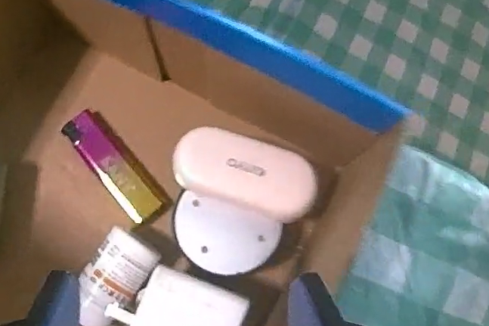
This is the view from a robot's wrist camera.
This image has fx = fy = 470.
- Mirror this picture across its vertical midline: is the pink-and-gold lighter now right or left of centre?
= right
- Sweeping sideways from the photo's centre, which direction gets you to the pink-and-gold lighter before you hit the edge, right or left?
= left
